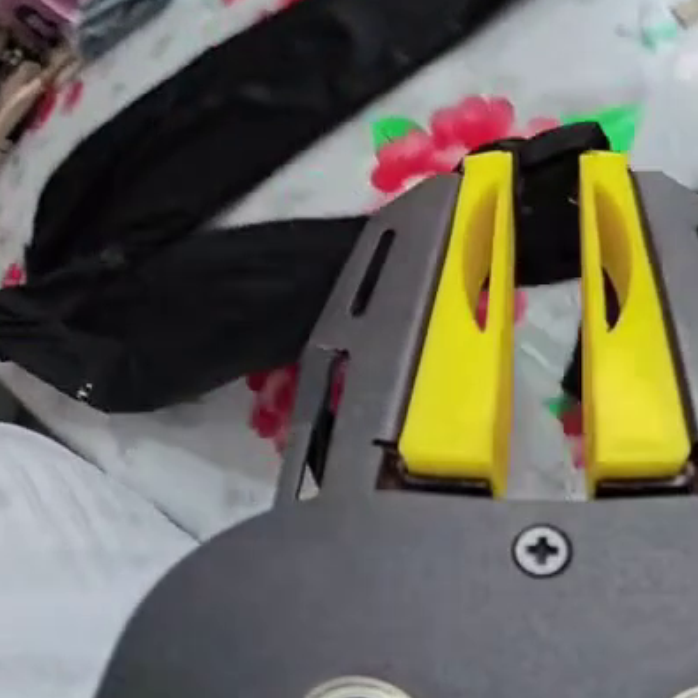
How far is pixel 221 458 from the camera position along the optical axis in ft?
1.674

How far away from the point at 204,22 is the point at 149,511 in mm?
664

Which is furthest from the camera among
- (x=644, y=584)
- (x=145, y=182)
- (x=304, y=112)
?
(x=145, y=182)

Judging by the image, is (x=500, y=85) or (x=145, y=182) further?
(x=145, y=182)

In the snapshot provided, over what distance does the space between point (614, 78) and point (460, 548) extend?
38.7cm

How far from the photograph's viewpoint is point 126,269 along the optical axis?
61.3 centimetres

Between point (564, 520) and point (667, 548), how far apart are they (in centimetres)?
1.2

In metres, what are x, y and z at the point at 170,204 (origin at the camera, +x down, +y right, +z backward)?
(-0.156, -0.221, -0.586)

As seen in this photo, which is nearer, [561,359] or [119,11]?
[561,359]

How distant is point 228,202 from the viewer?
54.4cm

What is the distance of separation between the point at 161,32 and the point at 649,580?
3.106 ft

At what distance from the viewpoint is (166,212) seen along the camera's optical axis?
584 mm

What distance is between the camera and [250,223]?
50.4 cm

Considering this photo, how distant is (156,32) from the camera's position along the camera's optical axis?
74.6 cm

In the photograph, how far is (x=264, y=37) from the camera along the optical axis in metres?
0.545

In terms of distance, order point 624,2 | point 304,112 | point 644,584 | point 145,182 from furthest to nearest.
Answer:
point 145,182 > point 304,112 > point 624,2 > point 644,584

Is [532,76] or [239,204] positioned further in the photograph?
[239,204]

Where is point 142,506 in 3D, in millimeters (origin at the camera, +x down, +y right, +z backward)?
(190, -243, -581)

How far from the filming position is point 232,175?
0.543 metres

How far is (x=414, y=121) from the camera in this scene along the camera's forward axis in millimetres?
412

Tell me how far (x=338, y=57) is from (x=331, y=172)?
5.29 inches

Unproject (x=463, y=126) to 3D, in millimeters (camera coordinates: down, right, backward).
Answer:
(-184, 91, -380)

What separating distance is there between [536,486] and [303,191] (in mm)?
335
